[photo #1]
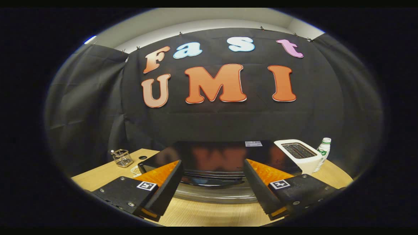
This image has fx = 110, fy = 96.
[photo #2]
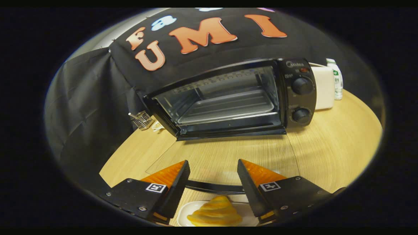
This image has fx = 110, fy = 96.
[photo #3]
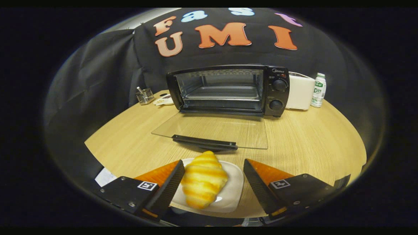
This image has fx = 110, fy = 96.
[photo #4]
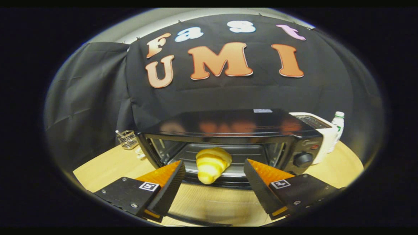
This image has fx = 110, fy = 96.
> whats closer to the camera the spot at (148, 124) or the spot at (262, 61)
the spot at (262, 61)
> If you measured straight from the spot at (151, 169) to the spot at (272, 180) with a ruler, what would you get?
35.5 centimeters
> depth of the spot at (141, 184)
6.2 centimeters
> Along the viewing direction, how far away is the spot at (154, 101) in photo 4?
79.3 centimeters
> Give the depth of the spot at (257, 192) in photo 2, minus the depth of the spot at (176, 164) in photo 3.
-6.1 centimeters
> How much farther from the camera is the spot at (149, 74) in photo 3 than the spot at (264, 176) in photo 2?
80.3 centimeters
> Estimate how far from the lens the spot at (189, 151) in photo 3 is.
24.7 centimeters
